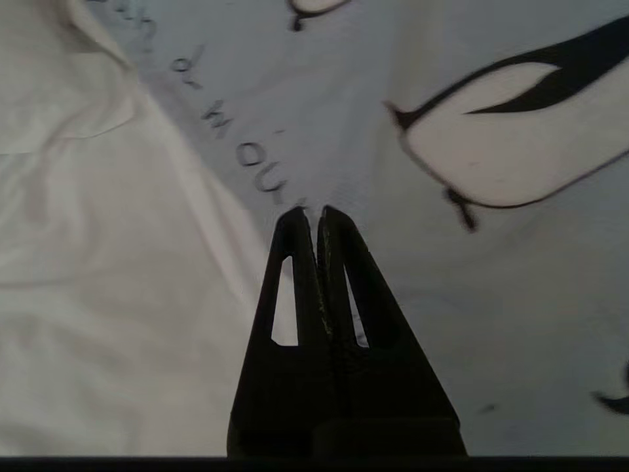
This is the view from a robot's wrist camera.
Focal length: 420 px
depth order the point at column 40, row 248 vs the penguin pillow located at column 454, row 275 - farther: the point at column 40, row 248
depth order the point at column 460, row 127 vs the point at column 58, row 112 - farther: the point at column 58, row 112
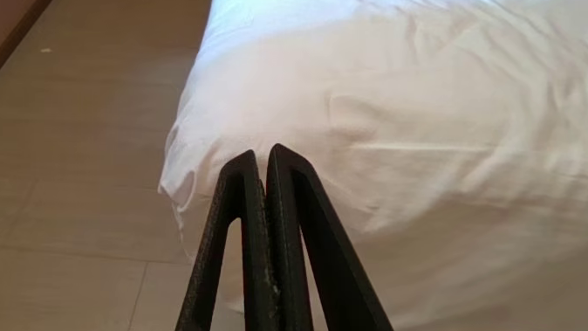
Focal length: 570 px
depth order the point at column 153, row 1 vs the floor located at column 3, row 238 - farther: the point at column 153, row 1
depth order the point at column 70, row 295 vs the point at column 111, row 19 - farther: the point at column 111, row 19
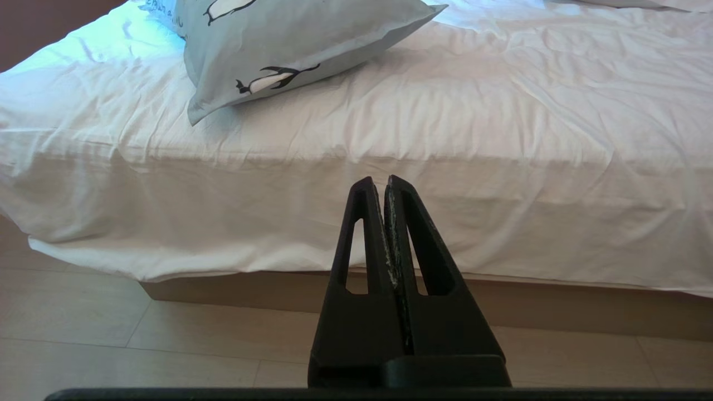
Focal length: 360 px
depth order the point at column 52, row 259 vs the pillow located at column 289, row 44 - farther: the point at column 52, row 259
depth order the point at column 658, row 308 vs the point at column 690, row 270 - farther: the point at column 658, row 308
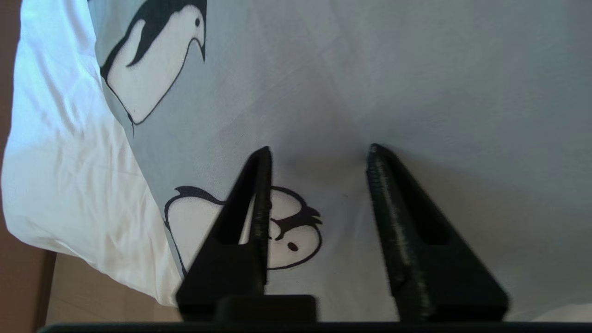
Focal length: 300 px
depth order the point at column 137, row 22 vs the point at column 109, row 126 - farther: the point at column 109, row 126
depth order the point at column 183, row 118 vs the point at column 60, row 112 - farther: the point at column 60, row 112
